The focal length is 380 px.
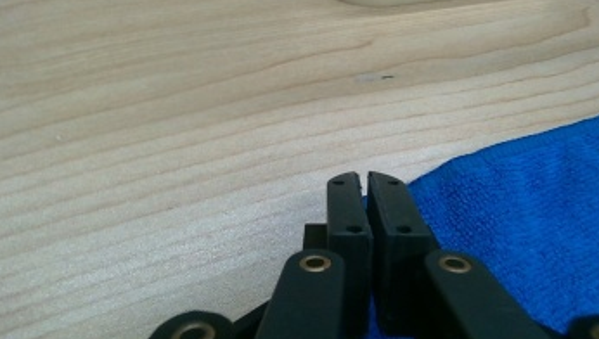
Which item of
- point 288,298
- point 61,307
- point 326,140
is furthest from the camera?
point 326,140

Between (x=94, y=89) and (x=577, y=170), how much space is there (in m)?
0.190

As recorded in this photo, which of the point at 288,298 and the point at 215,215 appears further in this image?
the point at 215,215

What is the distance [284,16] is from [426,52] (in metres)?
0.068

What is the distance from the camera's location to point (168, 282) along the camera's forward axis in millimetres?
111

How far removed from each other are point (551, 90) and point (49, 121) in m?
0.204

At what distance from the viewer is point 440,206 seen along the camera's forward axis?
0.412 ft

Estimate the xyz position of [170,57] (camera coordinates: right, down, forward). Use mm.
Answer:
(-52, -45, 157)

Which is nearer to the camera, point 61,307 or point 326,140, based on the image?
point 61,307

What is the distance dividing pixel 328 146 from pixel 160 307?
7.8 cm

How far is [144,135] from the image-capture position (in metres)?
0.137

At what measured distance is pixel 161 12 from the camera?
170 mm

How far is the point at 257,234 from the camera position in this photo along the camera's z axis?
121 millimetres

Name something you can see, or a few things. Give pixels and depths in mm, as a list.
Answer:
- blue cloth (566, 210): 134 mm

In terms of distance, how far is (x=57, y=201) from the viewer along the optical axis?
122 millimetres

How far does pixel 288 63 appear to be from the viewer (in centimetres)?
16.2

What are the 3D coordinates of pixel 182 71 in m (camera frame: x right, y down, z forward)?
(-0.046, -0.039, 0.154)

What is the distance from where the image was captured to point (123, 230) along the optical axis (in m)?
0.118
